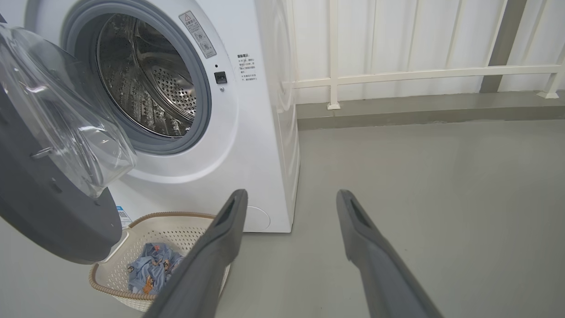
The estimated depth of the basket at (175, 224) from the camera is 61.2cm.
Looking through the camera, the spot at (445, 19) is about 99.8cm away.
The camera is separated from the spot at (143, 237) by 59.8cm.
Between the spot at (190, 143) and the basket at (175, 224), the distance is 24.5cm.
The spot at (167, 185) sits 58.4cm from the camera.
The depth of the spot at (148, 253) is 59.2cm.
